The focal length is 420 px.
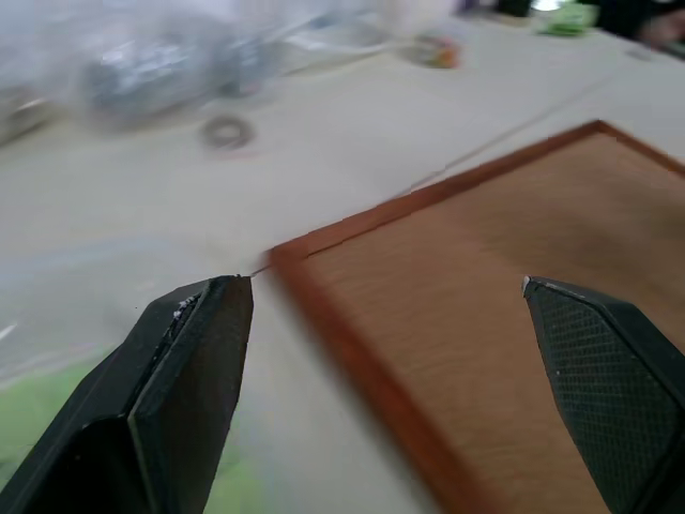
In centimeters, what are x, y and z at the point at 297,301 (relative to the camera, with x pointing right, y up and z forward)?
(-2.7, -2.6, 25.4)

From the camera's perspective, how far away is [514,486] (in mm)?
186

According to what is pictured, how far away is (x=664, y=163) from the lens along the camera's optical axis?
1.301 feet

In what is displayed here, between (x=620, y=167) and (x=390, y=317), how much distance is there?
29.3 centimetres

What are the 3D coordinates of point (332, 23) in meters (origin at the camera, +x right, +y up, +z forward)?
(-0.011, 0.262, 0.465)

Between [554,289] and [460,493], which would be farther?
[460,493]

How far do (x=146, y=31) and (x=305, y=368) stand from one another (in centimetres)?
34.1

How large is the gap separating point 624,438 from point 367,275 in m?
0.207

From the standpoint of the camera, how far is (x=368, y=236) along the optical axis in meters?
0.297

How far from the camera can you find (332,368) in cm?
22.6

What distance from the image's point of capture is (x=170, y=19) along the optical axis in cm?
39.3

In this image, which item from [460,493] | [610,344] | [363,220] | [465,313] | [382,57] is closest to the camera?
[610,344]

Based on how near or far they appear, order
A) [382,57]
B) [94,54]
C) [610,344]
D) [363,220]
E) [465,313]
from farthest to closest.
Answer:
1. [382,57]
2. [94,54]
3. [363,220]
4. [465,313]
5. [610,344]

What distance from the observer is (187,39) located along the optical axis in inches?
15.29

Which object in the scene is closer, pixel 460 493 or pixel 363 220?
pixel 460 493

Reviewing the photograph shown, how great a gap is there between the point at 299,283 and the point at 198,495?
0.196m

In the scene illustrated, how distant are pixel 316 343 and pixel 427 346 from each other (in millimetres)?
62

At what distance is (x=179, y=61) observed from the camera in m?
0.378

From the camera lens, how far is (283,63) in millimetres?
467

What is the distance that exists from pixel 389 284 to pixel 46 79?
323 mm

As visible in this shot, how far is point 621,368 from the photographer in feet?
0.223

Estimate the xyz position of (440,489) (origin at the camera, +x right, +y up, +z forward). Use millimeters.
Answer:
(44, -103, 186)

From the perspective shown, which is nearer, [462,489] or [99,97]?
[462,489]
